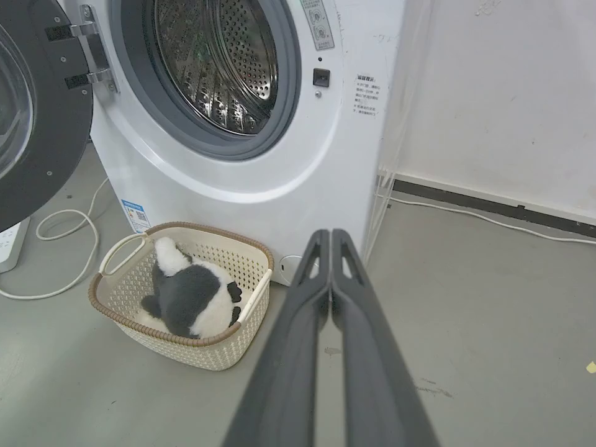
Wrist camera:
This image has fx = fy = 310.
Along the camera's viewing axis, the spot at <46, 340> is 64.2 cm out.
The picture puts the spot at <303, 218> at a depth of 54.2 cm.
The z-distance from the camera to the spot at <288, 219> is 56.0 cm.
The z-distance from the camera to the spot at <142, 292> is 67.1 cm.
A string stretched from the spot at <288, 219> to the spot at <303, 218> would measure 3.2 cm.
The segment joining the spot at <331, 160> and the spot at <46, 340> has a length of 67.9 cm.
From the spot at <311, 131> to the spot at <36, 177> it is 47.0 cm.
